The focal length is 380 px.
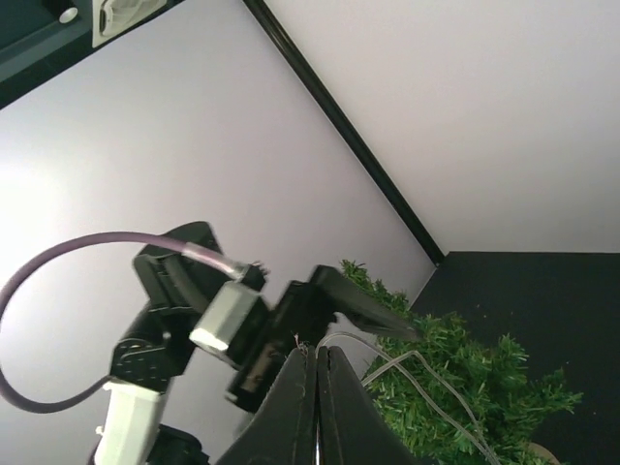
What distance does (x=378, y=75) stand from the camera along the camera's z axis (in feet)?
2.728

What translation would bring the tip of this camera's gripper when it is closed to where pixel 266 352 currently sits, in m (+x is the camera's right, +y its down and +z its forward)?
(-0.030, 0.050, 0.171)

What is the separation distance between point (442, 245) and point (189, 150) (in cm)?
75.9

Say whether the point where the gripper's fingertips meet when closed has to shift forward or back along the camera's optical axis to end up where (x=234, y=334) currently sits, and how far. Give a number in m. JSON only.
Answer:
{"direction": "forward", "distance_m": 0.131}

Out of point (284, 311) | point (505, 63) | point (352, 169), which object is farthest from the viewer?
point (352, 169)

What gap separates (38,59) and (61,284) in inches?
136.53

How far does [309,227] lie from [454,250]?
45.4 cm

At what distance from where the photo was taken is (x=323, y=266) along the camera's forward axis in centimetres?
29.1

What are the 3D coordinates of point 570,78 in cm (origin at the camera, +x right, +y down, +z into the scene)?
(41.5, -24.4, 58.9)

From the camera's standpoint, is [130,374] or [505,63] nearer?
[130,374]

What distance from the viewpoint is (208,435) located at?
821 mm

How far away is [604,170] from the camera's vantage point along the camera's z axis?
65.7 centimetres

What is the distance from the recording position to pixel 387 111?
2.921ft

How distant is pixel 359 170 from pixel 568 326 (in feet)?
1.966

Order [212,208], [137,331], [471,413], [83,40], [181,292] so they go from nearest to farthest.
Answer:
[181,292]
[137,331]
[471,413]
[212,208]
[83,40]

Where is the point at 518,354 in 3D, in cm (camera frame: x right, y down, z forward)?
(23.8, 13.5, 42.0)

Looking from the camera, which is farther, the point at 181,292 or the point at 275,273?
the point at 275,273

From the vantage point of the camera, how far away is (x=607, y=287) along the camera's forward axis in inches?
28.11

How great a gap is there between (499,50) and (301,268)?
1.996 feet

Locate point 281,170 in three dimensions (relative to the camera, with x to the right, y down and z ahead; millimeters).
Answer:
(-60, -156, 931)

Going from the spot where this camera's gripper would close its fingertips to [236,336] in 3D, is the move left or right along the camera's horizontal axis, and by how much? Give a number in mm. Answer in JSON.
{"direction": "left", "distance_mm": 45}

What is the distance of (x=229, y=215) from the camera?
863 millimetres

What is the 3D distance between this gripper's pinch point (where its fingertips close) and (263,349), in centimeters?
18.2

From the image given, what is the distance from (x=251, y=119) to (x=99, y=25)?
329.6 centimetres

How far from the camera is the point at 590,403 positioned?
58.9 cm

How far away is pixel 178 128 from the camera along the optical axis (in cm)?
81.4

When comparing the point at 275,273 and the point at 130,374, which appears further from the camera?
the point at 275,273
